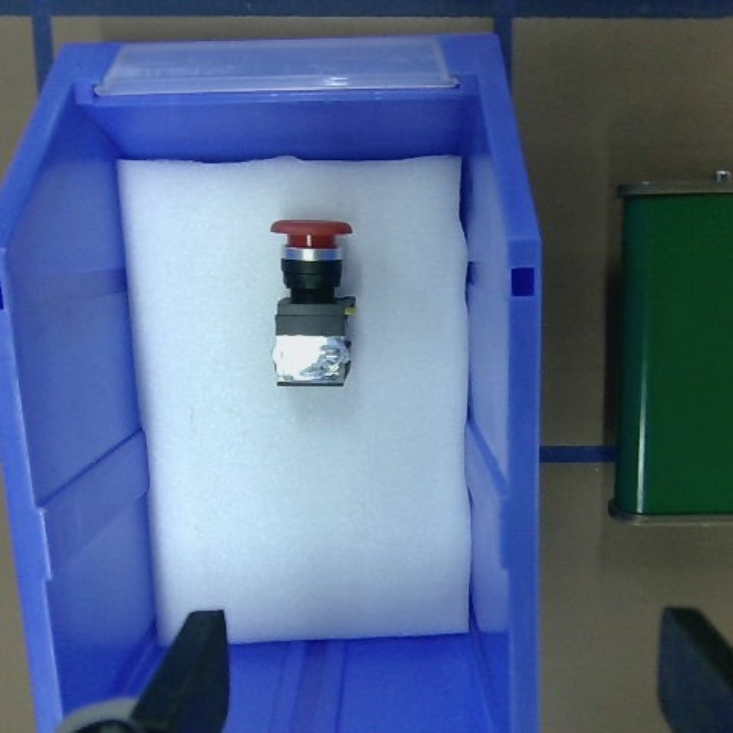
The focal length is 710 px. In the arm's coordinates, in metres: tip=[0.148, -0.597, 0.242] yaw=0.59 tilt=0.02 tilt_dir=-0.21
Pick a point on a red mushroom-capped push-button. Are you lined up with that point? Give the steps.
Red mushroom-capped push-button: pixel (307, 232)
Spot straight below the gripper: (415, 426)
Offset right in the image ~ -0.048 m
Offset up in the image ~ 0.099 m
Image right, in the arm's axes = (cos(yaw), sin(yaw)) = (cos(0.59), sin(0.59)) = (0.831, 0.556)
Image up, in the arm's axes = (-sin(yaw), cos(yaw)) = (-0.556, 0.831)
Move = offset right * image right + offset up * image up = -0.048 * (0.831, 0.556) + 0.099 * (-0.556, 0.831) = (-0.095, 0.056) m
Goal = tip + move = (0.148, -0.597) + (-0.095, 0.056) = (0.053, -0.541) m
Length of the move = sqrt((-0.095)**2 + 0.056**2) = 0.110 m
Lined up (within 0.02 m)? 0.110 >= 0.02, so no
